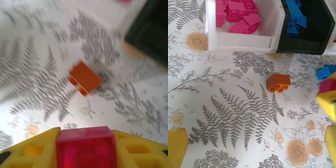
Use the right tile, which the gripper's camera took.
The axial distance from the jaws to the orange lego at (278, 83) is 135 millimeters.
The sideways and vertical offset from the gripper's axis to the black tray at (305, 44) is 101 millimeters to the right and 22 millimeters up.
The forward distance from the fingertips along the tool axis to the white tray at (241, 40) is 160 millimeters.
